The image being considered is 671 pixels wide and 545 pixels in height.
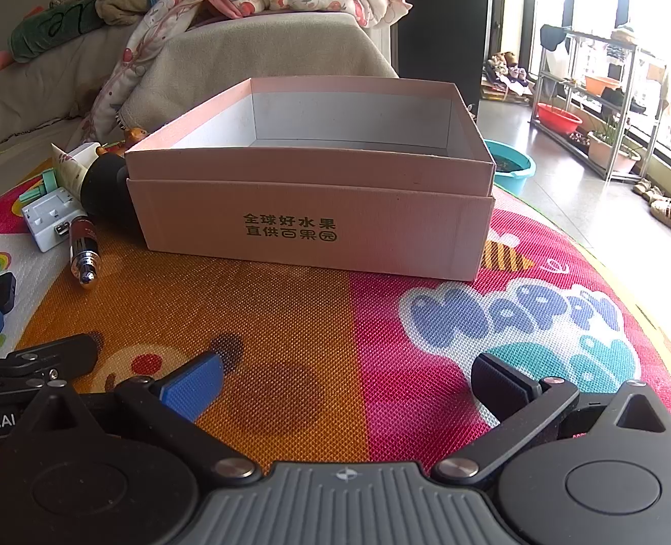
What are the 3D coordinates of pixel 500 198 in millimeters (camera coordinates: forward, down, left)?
(287, -60, -135)

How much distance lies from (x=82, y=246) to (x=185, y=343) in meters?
0.10

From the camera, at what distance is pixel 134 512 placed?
4.2cm

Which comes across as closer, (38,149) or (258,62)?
(258,62)

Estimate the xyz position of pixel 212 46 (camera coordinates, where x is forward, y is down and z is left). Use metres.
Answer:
(0.386, -0.273, 0.152)

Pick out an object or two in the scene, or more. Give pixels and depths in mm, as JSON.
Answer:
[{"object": "pink box", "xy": [311, 224], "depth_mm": 191}]

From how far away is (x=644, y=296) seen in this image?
38.28 inches

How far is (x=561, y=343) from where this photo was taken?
16.2cm

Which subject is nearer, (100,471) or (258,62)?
(100,471)

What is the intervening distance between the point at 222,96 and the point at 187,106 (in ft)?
0.62

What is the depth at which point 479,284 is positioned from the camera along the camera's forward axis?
0.20 m

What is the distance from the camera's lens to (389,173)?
0.17 metres

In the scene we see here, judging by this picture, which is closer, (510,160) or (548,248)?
(548,248)

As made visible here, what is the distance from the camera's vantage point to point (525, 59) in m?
2.84

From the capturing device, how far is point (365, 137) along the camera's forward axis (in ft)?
1.14

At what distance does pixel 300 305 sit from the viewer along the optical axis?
7.43 inches

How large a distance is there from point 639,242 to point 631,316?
146.7 centimetres

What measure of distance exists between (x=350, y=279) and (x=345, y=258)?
0.01m
